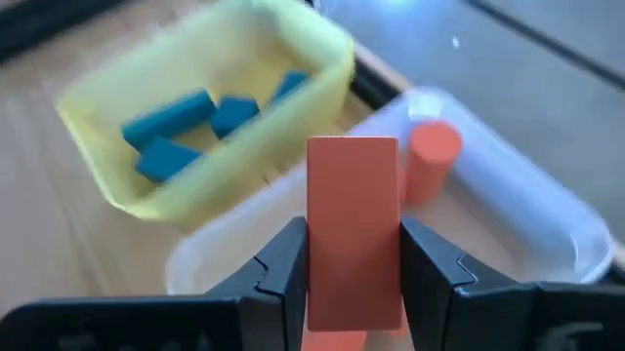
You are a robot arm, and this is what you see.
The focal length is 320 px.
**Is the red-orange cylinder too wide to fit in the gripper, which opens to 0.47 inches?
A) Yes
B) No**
A)

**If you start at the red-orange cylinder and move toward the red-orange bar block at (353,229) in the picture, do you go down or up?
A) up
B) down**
B)

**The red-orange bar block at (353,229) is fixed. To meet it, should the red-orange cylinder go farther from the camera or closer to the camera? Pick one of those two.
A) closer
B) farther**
A)

